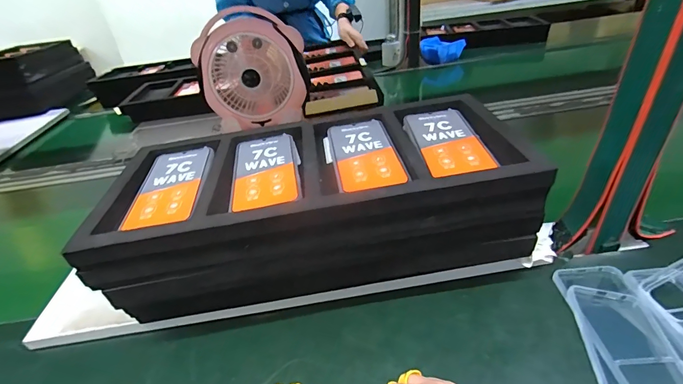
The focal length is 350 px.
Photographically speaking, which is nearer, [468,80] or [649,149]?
[649,149]

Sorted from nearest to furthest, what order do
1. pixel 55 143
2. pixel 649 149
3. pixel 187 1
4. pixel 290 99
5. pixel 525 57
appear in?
pixel 649 149
pixel 290 99
pixel 55 143
pixel 525 57
pixel 187 1

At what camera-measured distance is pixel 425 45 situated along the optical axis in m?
1.243

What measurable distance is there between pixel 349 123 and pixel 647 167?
35.9 cm

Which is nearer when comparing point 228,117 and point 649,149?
point 649,149

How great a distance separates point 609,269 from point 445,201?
0.873ft

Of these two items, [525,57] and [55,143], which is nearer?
[55,143]

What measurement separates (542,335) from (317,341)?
0.254m

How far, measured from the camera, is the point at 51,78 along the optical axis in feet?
4.189

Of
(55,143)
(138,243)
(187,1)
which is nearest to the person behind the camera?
(138,243)

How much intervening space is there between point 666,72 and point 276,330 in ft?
1.614

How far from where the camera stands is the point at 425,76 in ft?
4.262

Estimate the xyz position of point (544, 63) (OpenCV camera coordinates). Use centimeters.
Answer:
(77.3, -49.1, 133.0)

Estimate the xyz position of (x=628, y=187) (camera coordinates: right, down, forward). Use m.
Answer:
(0.341, -0.005, 0.416)

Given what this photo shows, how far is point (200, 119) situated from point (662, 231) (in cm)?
100.2

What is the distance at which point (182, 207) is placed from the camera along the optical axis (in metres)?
0.385

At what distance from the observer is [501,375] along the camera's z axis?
362 millimetres

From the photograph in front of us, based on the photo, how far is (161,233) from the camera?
0.338 metres

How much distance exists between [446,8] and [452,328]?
201.6cm

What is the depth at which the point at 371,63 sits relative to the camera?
1322 mm

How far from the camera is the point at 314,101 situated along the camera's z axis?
931 millimetres

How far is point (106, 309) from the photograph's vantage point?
1.534 feet

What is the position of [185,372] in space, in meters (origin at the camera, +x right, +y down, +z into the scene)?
(-0.181, 0.208, 0.404)
